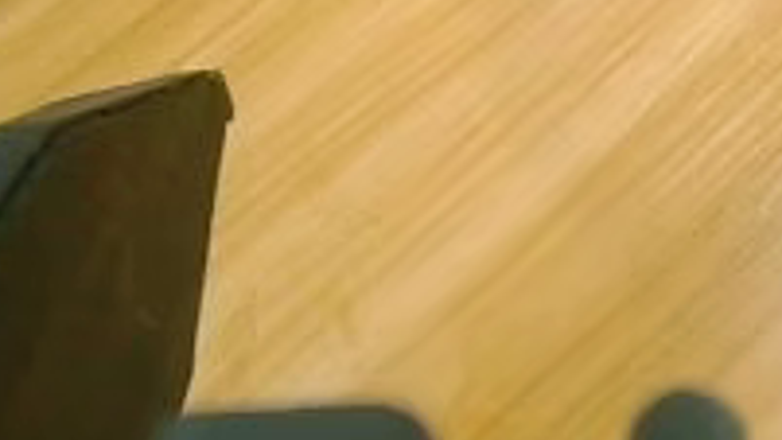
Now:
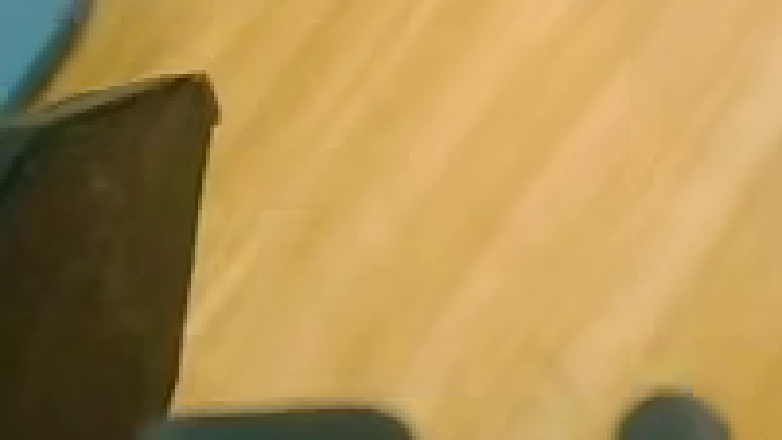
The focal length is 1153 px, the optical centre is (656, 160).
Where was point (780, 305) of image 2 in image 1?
[570, 300]
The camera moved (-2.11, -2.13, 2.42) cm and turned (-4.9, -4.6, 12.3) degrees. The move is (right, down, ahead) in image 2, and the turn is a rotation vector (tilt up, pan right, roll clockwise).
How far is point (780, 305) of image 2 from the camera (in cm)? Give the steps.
In image 1: (570, 300)
Lens distortion: small
With the camera's turn undone = (570, 300) rotated by (4.9, 4.6, -12.3) degrees = (683, 206)
Disparity in y = 206 - 305 = -99 px
Pixels from centre = 206 - 160 = 46 px
Depth = (focal length * move down - pixels from centre * move ahead) / disparity = (1153 * (-2.13) - 46 * 2.42) / (-99) = (-2455.89 - 111.32) / (-99) = -2567.21 / (-99) = 25.9 cm
